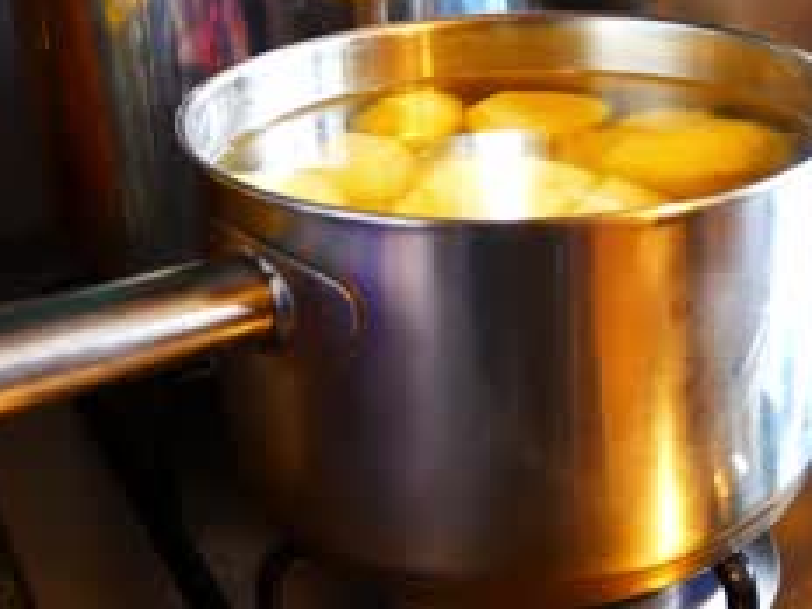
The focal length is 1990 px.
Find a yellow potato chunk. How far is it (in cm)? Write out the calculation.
Location: (680, 152)
Edge pixels: (565, 148), (789, 155)
Size in the image = sqrt((789 - 565)^2 + (155 - 148)^2) = 224 px
Physical size ≈ 7.7 cm
Depth = focal length * physical size / size in the image = 1990 * 7.7 / 224 = 68.4 cm
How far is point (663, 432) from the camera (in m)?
0.582
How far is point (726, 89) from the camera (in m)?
0.719
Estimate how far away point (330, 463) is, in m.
0.586
